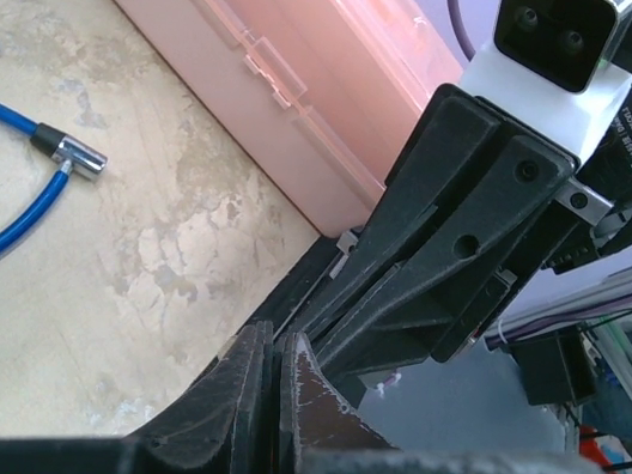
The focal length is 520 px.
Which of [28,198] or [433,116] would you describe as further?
[28,198]

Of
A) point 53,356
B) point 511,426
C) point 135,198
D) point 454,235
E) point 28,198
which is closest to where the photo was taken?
point 454,235

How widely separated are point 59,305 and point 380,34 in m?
0.39

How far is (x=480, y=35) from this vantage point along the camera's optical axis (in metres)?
0.69

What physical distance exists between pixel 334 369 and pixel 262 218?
0.43m

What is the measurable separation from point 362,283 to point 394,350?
0.04 m

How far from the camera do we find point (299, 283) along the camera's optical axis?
0.60 meters

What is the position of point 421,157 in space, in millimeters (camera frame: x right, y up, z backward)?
(40, 30, -197)

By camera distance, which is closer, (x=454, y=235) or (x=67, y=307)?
(x=454, y=235)

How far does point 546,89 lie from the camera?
0.642 feet

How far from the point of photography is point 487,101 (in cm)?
20.1

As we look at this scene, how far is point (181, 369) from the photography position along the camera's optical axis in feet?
1.47

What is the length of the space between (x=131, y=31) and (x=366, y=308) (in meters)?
0.52

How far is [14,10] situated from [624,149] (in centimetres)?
51.6

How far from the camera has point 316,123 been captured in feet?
1.81

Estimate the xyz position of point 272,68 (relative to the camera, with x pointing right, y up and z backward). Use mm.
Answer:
(-45, 172, -533)

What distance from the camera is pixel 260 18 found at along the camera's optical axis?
512 mm

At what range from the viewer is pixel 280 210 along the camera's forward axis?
0.63 meters

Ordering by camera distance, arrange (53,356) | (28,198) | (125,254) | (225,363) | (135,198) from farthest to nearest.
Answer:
(135,198), (125,254), (28,198), (53,356), (225,363)

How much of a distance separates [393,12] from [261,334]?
516 millimetres

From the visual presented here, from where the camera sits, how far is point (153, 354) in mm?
433

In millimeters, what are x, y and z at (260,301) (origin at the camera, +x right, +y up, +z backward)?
(-60, -69, -547)

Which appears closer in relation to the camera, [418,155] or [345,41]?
[418,155]
